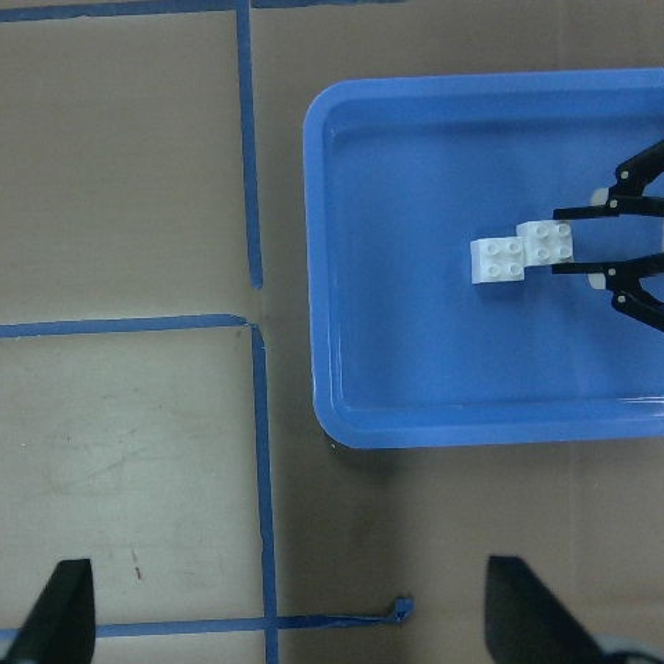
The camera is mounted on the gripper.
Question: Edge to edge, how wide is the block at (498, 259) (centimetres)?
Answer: 3.6

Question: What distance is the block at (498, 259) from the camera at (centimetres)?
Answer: 46.8

